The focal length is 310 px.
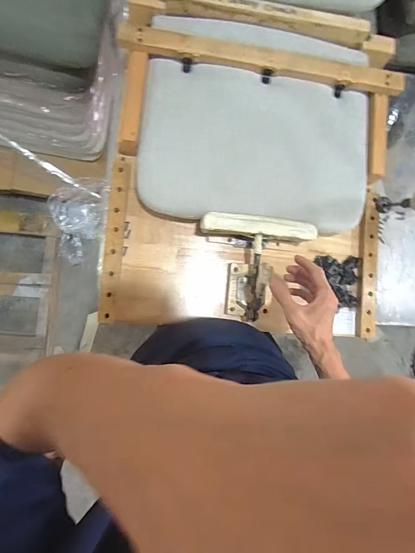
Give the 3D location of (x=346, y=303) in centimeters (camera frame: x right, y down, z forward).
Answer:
(28.5, 5.5, 63.1)

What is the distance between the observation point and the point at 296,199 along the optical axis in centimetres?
56.8

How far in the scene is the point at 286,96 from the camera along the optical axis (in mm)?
582

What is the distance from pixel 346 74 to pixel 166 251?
0.484 m

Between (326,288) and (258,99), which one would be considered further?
(258,99)

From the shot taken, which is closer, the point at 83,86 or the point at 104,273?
the point at 104,273

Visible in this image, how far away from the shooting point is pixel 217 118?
1.869 ft

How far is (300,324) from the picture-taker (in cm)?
43.6

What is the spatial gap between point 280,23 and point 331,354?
0.627m

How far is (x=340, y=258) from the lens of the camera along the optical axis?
63.5 cm

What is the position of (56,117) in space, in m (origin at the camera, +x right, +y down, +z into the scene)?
(-0.495, -0.521, 1.008)

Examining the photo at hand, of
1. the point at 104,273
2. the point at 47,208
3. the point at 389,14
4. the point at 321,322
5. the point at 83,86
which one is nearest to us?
the point at 321,322

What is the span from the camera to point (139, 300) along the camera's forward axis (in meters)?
0.590

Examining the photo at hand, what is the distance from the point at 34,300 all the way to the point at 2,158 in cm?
54.9

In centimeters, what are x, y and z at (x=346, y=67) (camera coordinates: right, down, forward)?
(27.0, -40.6, 59.7)

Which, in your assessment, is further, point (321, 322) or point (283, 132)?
point (283, 132)

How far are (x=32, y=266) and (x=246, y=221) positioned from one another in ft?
3.812

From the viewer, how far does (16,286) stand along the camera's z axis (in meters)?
1.196

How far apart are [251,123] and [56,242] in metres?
0.940

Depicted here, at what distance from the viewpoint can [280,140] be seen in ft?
1.902

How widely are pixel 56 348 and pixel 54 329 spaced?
8.2cm

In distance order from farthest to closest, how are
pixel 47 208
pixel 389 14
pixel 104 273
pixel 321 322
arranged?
pixel 47 208 → pixel 389 14 → pixel 104 273 → pixel 321 322

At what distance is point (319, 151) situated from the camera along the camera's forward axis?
588mm
